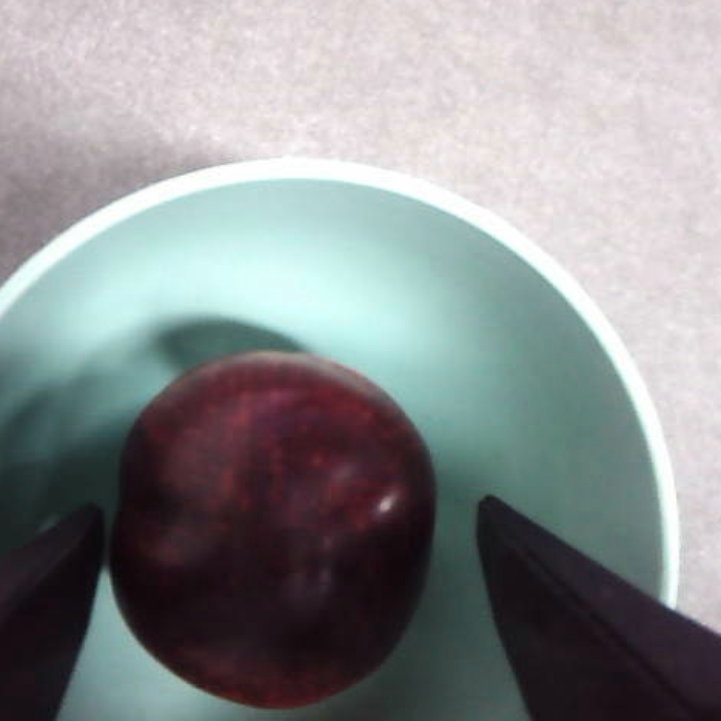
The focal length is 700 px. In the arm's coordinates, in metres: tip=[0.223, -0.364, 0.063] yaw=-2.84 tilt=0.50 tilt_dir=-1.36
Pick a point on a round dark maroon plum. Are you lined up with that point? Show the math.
Round dark maroon plum: pixel (271, 529)
Going straight down, the gripper lands at: (299, 520)
Gap right in the picture ≈ -0.005 m
Gap up in the picture ≈ 0.001 m
Picture right, in the arm's axes = (cos(yaw), sin(yaw)) = (cos(-2.84), sin(-2.84)) = (-0.955, -0.297)
Picture up, in the arm's axes = (-sin(yaw), cos(yaw)) = (0.297, -0.955)
Move = gap right * picture right + gap up * picture up = -0.005 * (-0.955, -0.297) + 0.001 * (0.297, -0.955) = (0.005, 0.001) m
Target = tip + move = (0.223, -0.364) + (0.005, 0.001) = (0.228, -0.363) m
Distance to move = sqrt(0.005^2 + 0.001^2) = 0.005 m
Lined up (within 0.02 m)? 0.005 < 0.02, so yes
